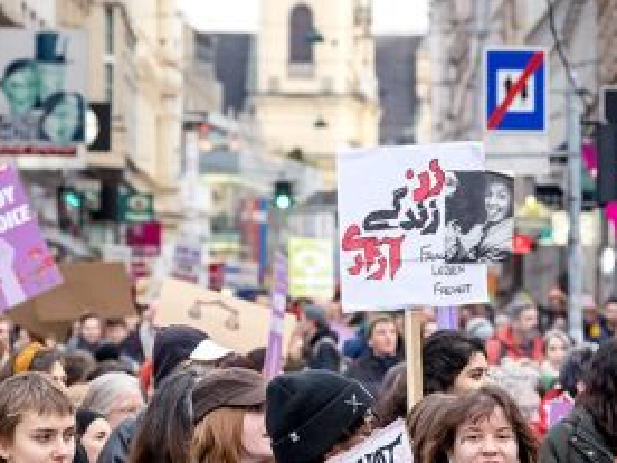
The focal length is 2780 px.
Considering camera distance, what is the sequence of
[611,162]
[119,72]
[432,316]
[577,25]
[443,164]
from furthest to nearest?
[119,72]
[577,25]
[432,316]
[611,162]
[443,164]

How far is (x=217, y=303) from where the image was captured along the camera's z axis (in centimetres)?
1709

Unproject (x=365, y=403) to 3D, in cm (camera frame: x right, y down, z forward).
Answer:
(13, 40, 644)

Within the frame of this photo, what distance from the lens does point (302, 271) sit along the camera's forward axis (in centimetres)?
4956

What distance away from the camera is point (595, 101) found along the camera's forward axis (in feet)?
170

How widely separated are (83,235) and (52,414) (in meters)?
62.5

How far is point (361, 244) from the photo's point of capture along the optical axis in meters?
10.3

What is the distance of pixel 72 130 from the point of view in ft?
155

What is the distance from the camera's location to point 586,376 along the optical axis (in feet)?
31.4

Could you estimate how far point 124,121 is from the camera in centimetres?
7352

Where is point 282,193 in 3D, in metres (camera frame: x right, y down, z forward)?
(-0.36, -0.53, 38.64)

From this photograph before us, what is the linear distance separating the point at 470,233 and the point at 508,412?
3001 mm

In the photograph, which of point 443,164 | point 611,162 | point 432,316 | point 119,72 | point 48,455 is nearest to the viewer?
point 48,455

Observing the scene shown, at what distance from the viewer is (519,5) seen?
74220 mm

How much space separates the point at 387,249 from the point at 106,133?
46695 mm

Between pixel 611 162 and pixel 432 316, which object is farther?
pixel 432 316

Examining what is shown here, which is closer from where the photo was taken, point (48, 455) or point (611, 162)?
point (48, 455)

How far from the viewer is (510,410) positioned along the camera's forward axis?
7413 millimetres

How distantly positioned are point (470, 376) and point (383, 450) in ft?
14.1

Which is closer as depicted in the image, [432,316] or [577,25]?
[432,316]

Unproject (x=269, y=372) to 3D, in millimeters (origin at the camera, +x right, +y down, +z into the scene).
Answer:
(-187, 673, 13300)

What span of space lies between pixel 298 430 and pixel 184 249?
114 ft

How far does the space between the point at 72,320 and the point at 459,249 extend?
11462 mm
